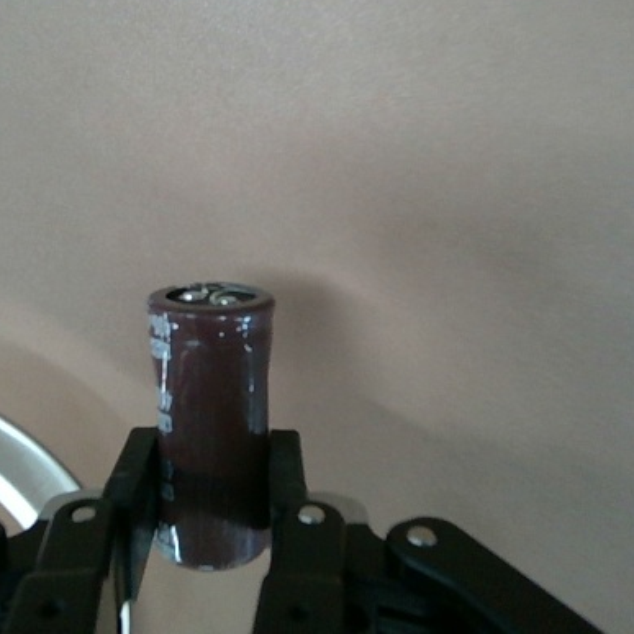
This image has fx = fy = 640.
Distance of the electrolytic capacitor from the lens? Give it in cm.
14.1
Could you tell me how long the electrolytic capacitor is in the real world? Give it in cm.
6.6
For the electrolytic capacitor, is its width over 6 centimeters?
No.
